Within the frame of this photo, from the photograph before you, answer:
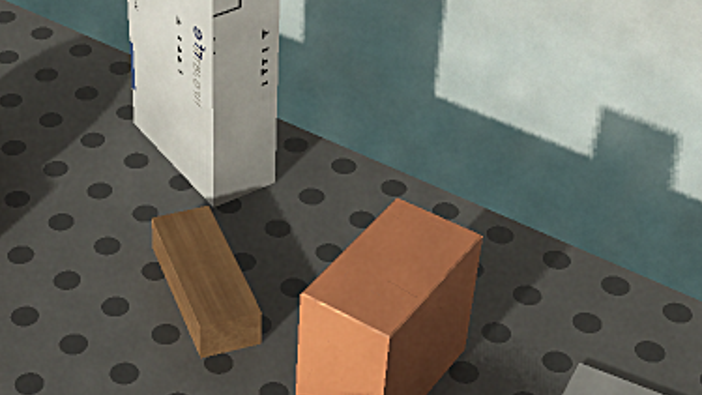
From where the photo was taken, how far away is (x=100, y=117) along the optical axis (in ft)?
2.612

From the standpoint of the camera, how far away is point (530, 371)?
26.32 inches

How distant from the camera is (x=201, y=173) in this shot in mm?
739

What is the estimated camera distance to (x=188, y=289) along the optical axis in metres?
0.665

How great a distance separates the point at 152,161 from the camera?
30.25 inches

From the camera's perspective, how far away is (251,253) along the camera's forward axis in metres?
0.717
